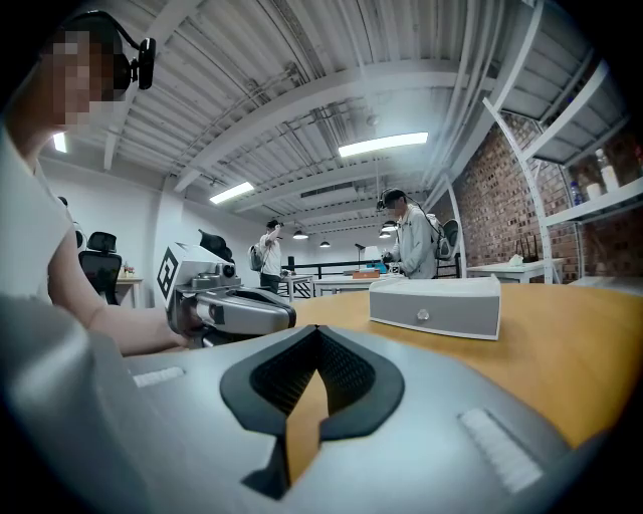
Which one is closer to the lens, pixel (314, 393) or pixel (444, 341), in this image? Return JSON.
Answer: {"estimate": "pixel (314, 393)"}
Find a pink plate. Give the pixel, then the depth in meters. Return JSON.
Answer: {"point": null, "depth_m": null}
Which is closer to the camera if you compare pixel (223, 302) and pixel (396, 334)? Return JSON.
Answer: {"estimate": "pixel (223, 302)"}
